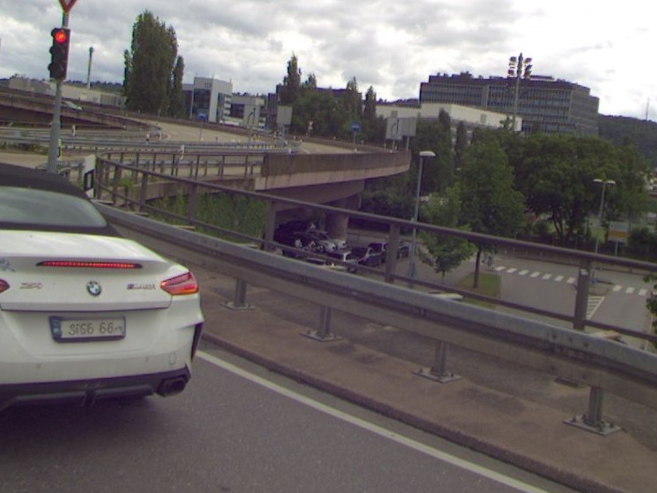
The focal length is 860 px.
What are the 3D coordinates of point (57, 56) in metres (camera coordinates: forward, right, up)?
(15.35, -4.88, 3.30)

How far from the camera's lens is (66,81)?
1549cm

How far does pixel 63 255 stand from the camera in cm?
432

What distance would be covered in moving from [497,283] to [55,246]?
5852cm

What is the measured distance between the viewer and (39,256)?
13.8ft

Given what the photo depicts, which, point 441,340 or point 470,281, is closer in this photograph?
point 441,340

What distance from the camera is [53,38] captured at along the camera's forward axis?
15368 mm

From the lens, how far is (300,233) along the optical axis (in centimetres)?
7107

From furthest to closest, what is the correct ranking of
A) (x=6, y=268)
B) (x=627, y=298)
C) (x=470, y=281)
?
(x=627, y=298), (x=470, y=281), (x=6, y=268)

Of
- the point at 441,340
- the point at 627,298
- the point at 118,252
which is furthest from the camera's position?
the point at 627,298

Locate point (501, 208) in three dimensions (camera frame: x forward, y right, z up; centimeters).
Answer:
(5590, 1129, 247)

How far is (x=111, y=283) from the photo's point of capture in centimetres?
426

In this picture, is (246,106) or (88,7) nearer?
(88,7)

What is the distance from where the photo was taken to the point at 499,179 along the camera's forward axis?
181 ft

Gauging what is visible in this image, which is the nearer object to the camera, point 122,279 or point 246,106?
point 122,279

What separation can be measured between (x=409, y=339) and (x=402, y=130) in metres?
55.8

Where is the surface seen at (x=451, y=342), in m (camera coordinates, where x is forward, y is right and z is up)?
(6.11, 0.87, -0.64)

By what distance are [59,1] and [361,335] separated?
10.4m

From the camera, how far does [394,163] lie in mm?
61995

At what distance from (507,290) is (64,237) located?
187 feet

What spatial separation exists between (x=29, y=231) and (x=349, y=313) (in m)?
2.95

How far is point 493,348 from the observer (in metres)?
5.86

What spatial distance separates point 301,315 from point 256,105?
58.5 meters
